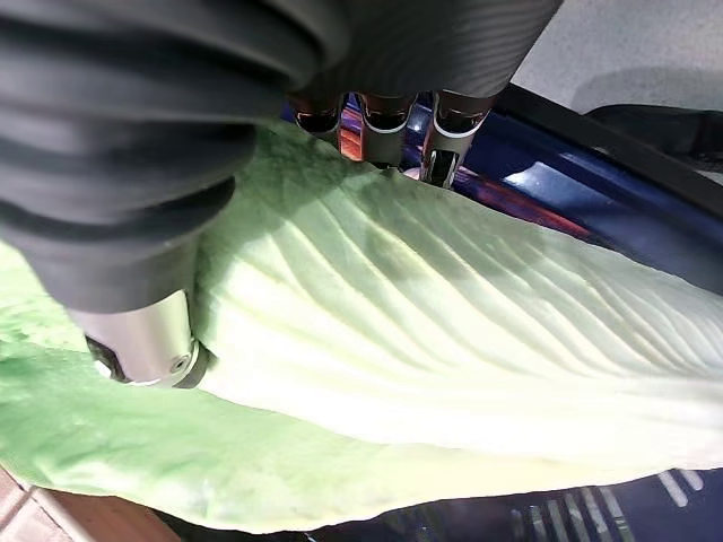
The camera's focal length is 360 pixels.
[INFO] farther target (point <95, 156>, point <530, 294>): point <530, 294>
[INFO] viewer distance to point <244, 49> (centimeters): 4
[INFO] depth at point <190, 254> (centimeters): 7
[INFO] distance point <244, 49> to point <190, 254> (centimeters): 4
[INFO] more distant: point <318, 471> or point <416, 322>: point <318, 471>
